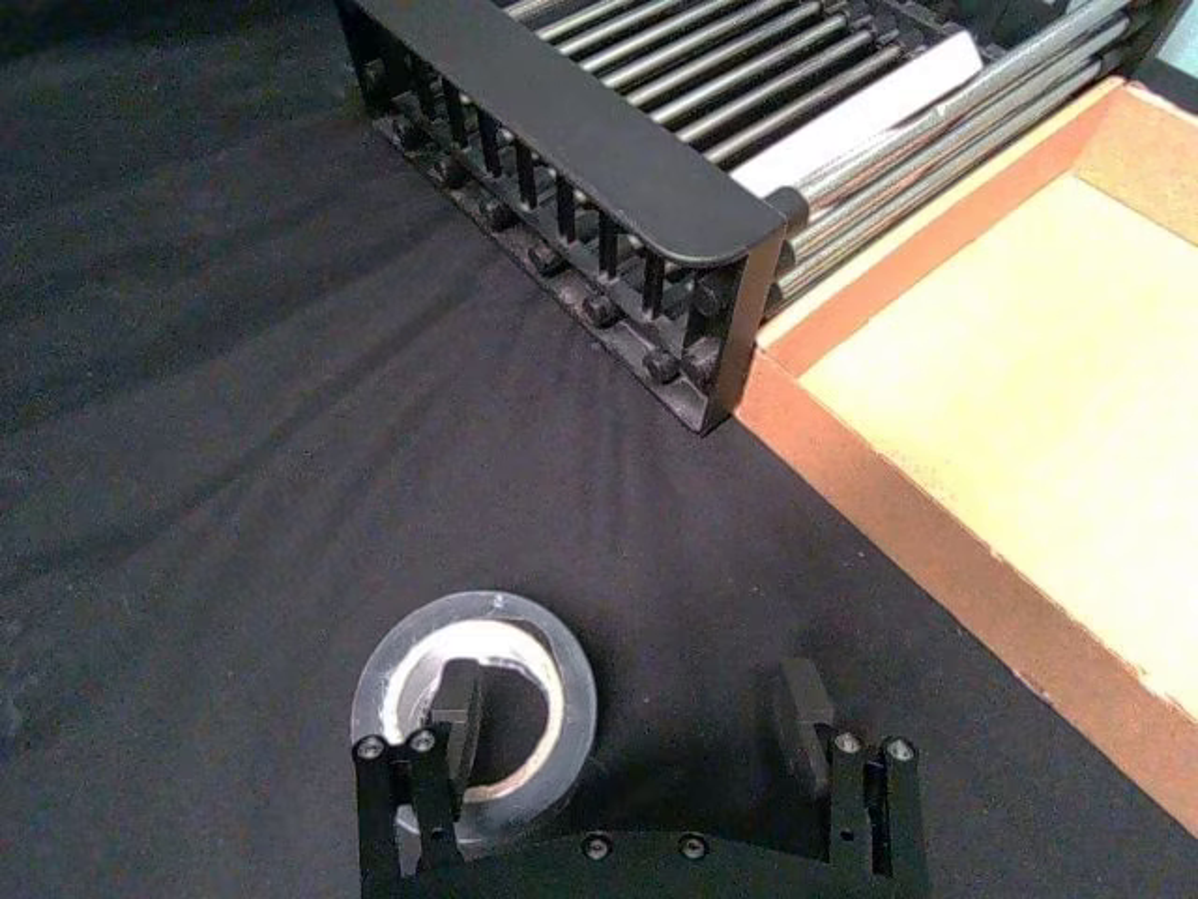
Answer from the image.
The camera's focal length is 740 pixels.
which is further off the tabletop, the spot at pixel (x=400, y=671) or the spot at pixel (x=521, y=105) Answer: spot at pixel (x=521, y=105)
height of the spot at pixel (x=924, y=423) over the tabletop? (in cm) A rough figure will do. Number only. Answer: 0
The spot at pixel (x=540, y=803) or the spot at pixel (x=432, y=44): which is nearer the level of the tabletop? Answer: spot at pixel (x=540, y=803)
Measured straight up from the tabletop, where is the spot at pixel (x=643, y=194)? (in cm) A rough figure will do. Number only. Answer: 9
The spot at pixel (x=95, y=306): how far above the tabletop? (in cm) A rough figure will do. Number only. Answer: 0
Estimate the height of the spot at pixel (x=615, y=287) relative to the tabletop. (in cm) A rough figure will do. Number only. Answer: 2
